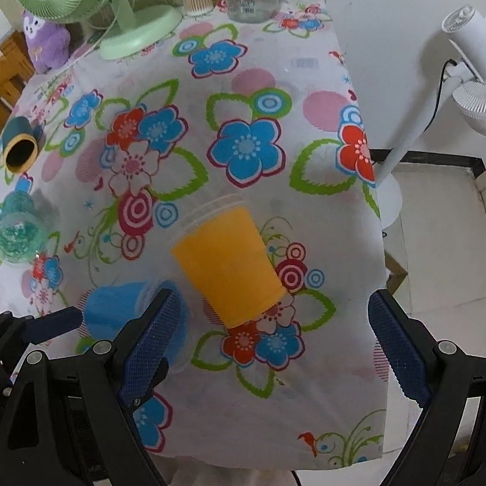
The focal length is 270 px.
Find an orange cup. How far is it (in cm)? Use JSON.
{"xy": [219, 249], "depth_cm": 17.0}
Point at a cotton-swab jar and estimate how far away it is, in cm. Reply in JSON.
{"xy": [195, 4], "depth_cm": 35.3}
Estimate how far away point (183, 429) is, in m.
0.18
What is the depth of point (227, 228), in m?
0.17
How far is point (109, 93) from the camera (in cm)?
31.4
